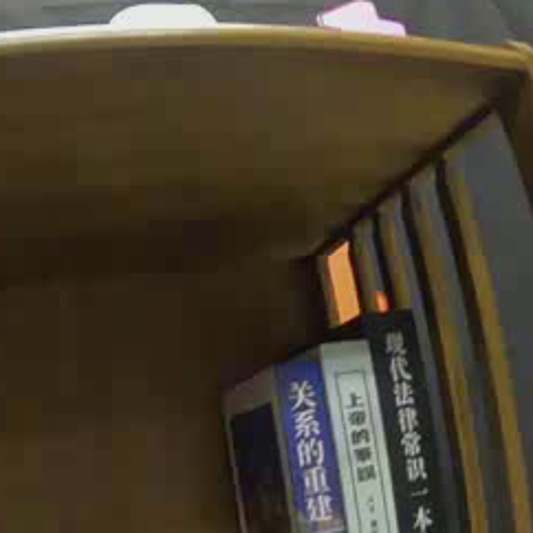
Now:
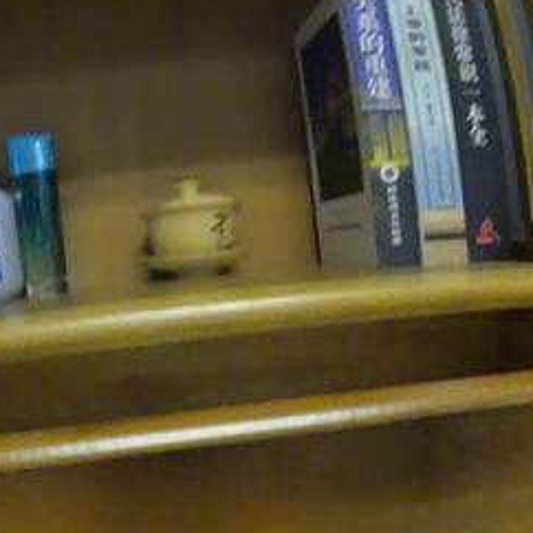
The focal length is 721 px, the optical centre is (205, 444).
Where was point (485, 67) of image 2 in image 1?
[433, 449]
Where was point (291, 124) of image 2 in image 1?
[223, 497]
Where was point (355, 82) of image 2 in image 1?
[293, 496]
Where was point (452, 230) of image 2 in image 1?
out of view
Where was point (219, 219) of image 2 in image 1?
out of view
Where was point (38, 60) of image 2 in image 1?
out of view
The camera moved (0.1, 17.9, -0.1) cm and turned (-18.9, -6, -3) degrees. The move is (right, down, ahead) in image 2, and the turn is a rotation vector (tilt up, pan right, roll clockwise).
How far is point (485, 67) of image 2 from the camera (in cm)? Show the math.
Same point in image 1: (433, 449)
Lens distortion: too large to triangulate
Depth ~ 41.1 cm
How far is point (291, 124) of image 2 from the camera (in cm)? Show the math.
Same point in image 1: (223, 497)
Lens distortion: too large to triangulate
Depth ~ 58.8 cm
